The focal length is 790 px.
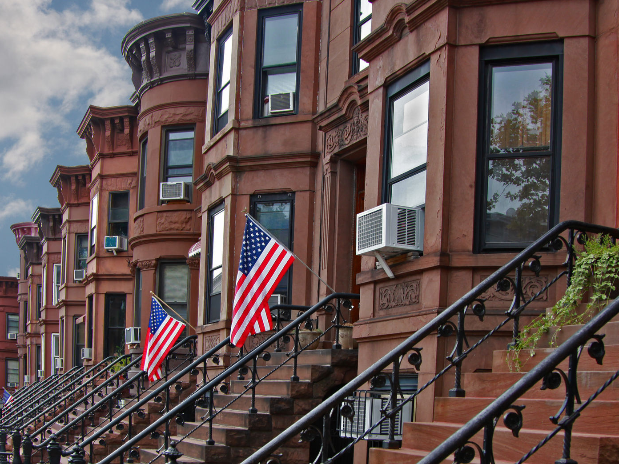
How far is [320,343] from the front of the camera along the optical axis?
446 inches

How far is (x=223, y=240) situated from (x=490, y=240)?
21.5 feet

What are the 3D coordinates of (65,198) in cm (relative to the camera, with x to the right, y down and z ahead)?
(-864, -117, 2815)

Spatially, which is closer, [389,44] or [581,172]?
[581,172]

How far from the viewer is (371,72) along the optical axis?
953 centimetres

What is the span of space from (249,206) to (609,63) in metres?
7.01

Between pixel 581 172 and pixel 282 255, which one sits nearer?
pixel 581 172

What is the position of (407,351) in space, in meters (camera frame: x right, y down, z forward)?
(0.75, 0.92, 6.06)

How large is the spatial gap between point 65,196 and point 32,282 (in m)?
11.4

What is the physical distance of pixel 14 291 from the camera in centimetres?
4945

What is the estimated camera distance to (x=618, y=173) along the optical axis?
721cm

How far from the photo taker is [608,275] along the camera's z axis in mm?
6537

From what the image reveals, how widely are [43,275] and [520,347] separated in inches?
1174

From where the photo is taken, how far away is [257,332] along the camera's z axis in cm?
967

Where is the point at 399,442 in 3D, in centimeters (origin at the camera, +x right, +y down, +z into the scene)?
(74, 173, 647)

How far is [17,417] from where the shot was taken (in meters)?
22.0

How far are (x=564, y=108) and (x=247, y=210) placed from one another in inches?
261

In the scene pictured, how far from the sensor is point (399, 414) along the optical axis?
817 cm

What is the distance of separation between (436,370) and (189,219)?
11.0 metres

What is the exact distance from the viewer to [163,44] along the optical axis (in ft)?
60.8

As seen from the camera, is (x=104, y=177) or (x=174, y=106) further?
(x=104, y=177)

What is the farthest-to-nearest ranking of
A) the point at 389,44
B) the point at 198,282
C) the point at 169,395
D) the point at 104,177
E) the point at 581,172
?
the point at 104,177 → the point at 198,282 → the point at 169,395 → the point at 389,44 → the point at 581,172

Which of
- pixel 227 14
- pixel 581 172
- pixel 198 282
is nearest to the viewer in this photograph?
pixel 581 172
